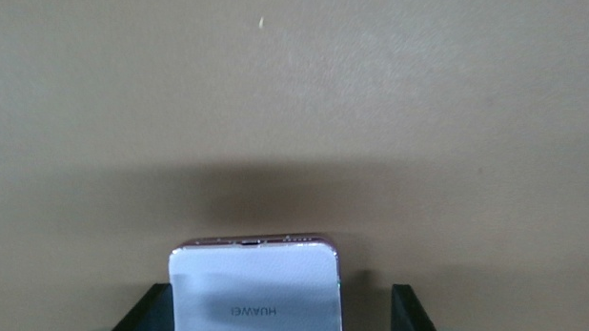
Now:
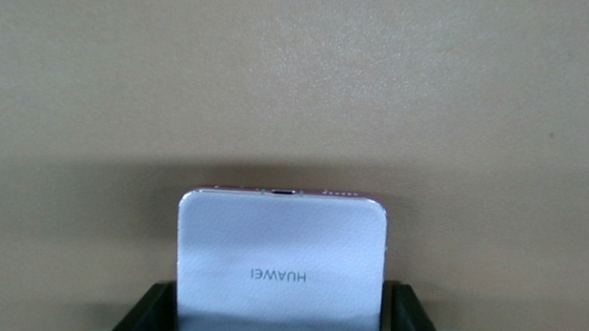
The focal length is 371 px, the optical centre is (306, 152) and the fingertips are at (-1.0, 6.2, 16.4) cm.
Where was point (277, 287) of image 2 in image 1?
[254, 321]
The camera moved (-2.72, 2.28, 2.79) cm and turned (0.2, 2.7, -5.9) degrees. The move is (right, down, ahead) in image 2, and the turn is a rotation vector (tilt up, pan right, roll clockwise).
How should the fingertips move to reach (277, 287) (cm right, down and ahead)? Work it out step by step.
Match in image 1: (254, 321)
Lens distortion: small
With the camera's turn undone = (254, 321) rotated by (-0.2, -2.7, 5.9) degrees = (219, 317)
Shift in x = 219 - 277 = -58 px
Pixels from centre = 219 - 306 = -87 px
Depth = (focal length × move right - pixels from centre × move ahead) / shift = (371 × (-2.72) - (-87) × 2.79) / (-58) = (-1009.12 - (-242.73)) / (-58) = -766.39 / (-58) = 13.2 cm
Right of the camera = (x - centre x) × depth / focal length = (277 - 306) × 13.2 / 371 = -1.0 cm
Down from the camera = (y - centre y) × depth / focal length = (287 - 152) × 13.2 / 371 = 4.8 cm
From the fingertips = (right, down, depth) - fingertips = (-1.0, 4.8, 13.2) - (-1.0, 6.2, 16.4) = (0.0, -1.4, -3.2) cm
Would closing now pinch that exact spot? maybe
